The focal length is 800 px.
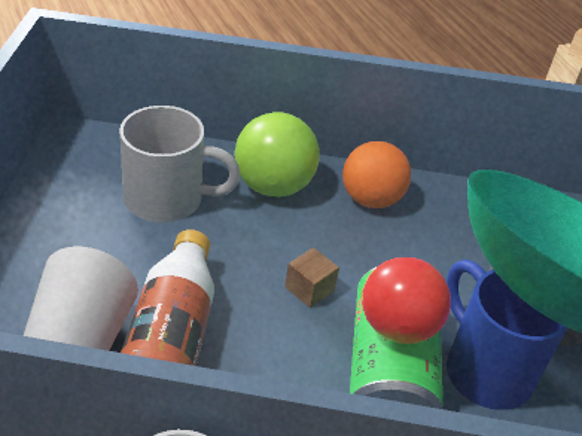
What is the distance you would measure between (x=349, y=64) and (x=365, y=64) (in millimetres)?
15

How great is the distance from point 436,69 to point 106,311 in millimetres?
387

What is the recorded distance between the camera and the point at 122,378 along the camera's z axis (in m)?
0.480

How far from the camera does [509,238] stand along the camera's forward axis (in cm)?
50.9

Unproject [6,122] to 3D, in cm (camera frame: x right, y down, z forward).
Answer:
(-26.2, -8.8, 72.0)

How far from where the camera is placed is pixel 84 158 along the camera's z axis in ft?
2.601

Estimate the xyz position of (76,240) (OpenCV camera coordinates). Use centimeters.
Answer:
(-19.3, 2.0, 71.0)

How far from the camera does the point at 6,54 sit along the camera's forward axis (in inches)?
27.86

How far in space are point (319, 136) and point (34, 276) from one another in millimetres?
318

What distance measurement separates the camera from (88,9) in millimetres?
1012

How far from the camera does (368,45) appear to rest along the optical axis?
101.3cm

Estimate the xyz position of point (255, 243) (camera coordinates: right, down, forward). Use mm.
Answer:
(-33, 23, 731)

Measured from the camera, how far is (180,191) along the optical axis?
2.360 feet

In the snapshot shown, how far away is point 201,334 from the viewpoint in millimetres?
605

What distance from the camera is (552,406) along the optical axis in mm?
636
